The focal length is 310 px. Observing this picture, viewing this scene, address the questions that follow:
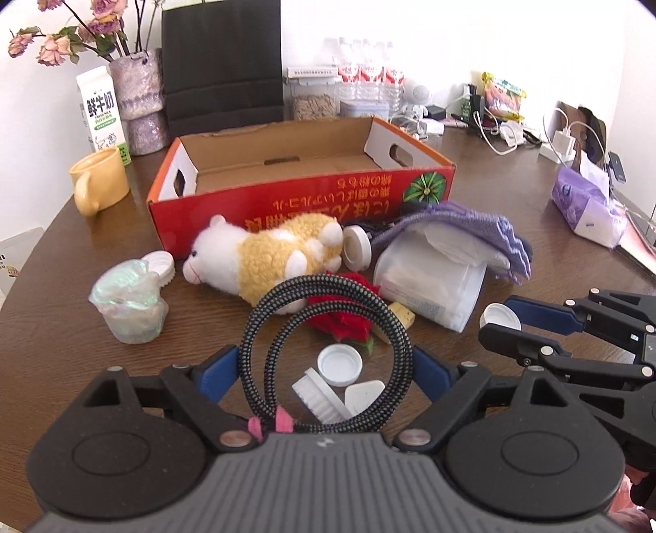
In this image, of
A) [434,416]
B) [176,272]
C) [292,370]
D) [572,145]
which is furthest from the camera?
[572,145]

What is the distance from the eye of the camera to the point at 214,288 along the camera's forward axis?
0.26 m

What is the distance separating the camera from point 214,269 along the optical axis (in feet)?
0.75

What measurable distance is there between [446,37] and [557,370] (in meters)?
0.90

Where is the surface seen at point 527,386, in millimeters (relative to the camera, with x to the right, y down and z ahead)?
(61, 34, 73)

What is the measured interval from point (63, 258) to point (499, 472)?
18.26 inches

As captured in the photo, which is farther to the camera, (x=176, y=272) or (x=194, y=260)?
(x=176, y=272)

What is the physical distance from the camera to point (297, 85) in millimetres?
551

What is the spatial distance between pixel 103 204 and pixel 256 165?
26.1 centimetres

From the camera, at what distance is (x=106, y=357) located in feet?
0.66

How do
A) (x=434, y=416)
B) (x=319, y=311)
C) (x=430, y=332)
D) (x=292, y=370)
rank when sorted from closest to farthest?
1. (x=434, y=416)
2. (x=319, y=311)
3. (x=292, y=370)
4. (x=430, y=332)

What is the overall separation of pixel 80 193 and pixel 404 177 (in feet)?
1.39

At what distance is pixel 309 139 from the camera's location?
1.531ft

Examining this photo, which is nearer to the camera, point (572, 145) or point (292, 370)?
point (292, 370)

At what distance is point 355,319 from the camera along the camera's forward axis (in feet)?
0.68

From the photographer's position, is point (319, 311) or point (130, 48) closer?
point (319, 311)

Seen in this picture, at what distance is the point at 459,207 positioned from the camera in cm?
19.8

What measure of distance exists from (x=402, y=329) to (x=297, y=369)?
0.10 m

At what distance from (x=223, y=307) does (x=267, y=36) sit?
0.55 metres

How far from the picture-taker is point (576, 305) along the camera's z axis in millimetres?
145

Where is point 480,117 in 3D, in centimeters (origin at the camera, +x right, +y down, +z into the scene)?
(45.2, -46.1, 73.1)

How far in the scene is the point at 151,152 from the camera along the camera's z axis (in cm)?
56.8

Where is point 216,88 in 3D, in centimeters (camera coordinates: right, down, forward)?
(-22.7, -38.4, 52.1)
